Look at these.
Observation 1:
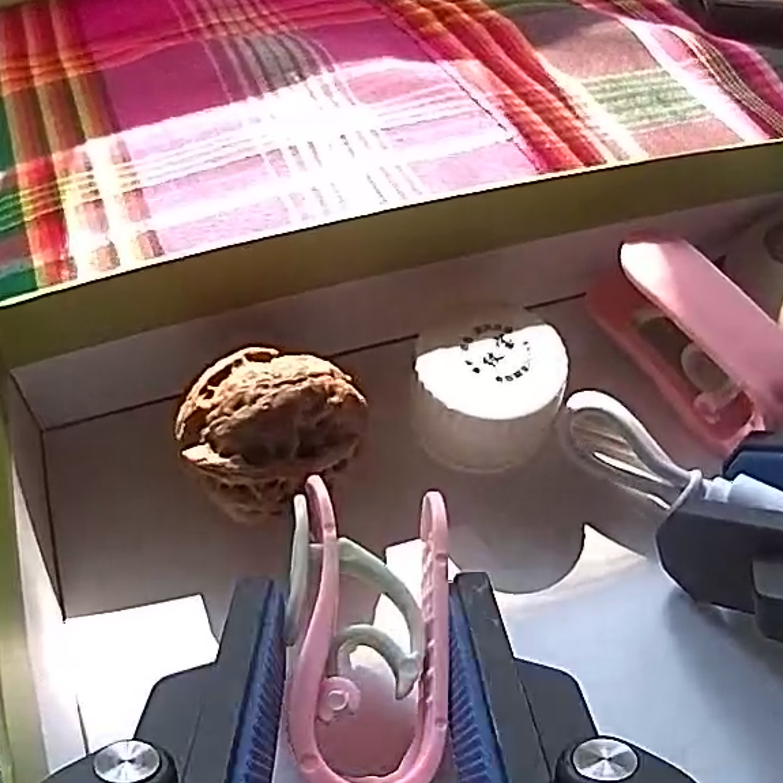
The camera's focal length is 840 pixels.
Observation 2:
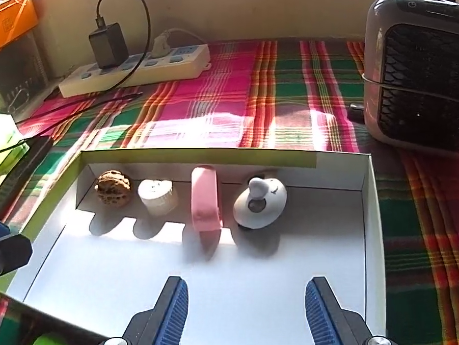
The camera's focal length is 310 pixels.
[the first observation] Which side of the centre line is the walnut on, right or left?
left
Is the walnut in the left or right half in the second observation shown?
left
